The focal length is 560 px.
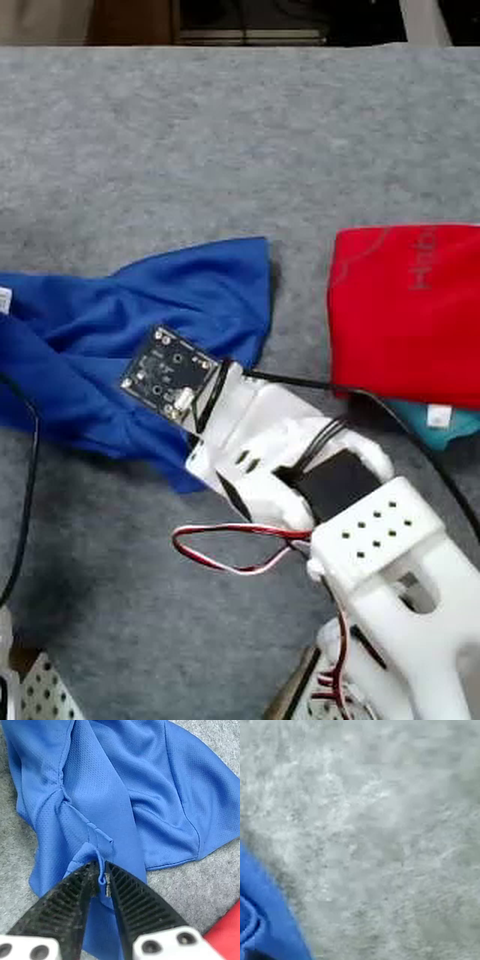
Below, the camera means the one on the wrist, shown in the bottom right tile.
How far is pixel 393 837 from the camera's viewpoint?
15.2cm

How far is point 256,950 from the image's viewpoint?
0.415 feet

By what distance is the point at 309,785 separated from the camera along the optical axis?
141 millimetres

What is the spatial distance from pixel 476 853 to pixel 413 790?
2.6cm

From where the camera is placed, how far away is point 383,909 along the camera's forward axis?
15.6 centimetres

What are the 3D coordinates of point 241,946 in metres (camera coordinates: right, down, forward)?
(-0.027, 0.025, 0.127)

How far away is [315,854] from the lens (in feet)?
0.477

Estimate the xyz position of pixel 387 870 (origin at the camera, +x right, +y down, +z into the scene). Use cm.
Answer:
(0.7, 0.8, 15.4)

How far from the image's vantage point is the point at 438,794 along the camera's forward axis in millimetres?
152

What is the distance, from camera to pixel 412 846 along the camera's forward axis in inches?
6.07

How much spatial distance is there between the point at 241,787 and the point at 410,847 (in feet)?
0.159

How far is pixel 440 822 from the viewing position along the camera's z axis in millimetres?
154

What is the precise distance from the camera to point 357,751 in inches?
5.64

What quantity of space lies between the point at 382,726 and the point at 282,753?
26 millimetres

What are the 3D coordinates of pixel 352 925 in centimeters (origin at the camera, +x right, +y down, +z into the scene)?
(-0.2, 2.3, 15.3)
